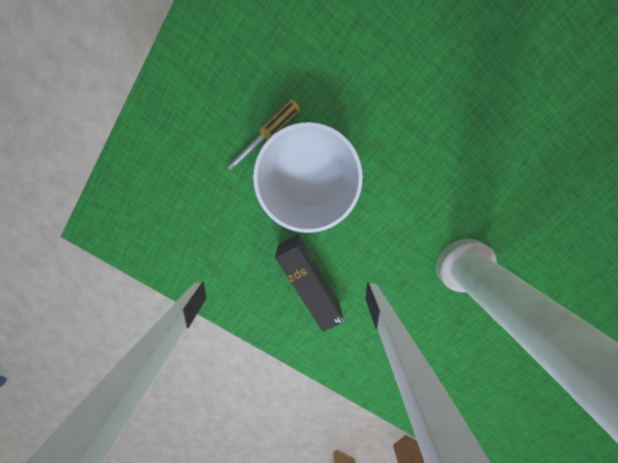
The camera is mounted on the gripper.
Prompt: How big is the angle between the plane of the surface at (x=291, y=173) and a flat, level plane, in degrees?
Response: 0

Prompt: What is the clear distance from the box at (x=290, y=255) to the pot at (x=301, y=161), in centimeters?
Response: 3

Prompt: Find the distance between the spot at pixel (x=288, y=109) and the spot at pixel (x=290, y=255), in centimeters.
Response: 20

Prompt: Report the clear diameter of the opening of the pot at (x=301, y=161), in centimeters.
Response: 12

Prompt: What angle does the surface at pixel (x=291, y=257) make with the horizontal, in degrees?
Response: 1

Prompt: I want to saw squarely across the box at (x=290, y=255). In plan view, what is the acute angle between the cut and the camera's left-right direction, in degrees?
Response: 26

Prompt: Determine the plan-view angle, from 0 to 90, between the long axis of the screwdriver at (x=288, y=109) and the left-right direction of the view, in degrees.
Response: 41

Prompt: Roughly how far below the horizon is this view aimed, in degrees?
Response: 71

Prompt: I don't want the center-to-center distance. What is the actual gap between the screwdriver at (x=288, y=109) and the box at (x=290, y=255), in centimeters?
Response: 13

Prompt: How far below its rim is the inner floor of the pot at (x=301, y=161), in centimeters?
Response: 7

